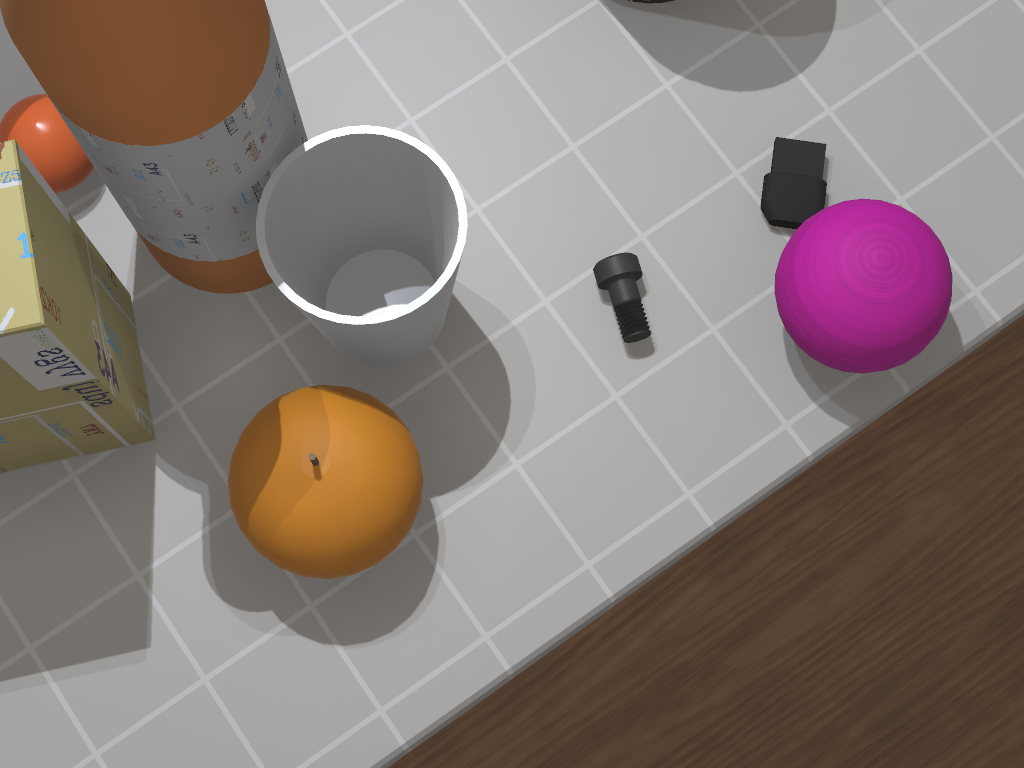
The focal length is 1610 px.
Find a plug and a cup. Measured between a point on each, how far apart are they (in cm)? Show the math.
Plug: pixel (794, 183), depth ≈ 65.1 cm
Cup: pixel (365, 240), depth ≈ 64.2 cm
Gap across the image ≈ 17.5 cm
Depth gap = 65.1 − 64.2 = 0.9 cm
Straight-line distance = √(gap across the image² + depth gap²) = √(17.5² + 0.9²) = 17.5 cm
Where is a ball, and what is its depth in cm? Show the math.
Position in the image: (863, 286)
Edge pixels: (775, 286), (951, 286)
Span in the image = 951 − 775 = 176 px
True span ≈ 6.4 cm
Distance from the camera = focal length × true span / span in the image = 1610 × 6.4 / 176 = 58.5 cm
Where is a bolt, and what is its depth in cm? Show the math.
Position in the image: (624, 293)
Edge pixels: (612, 255), (640, 339)
Span in the image = √((640 − 612)² + (339 − 255)²) = 89 px
True span ≈ 3.5 cm
Distance from the camera = focal length × true span / span in the image = 1610 × 3.5 / 89 = 63.3 cm
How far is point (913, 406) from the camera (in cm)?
138.9
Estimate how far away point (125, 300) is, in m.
0.635
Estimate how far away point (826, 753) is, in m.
1.315
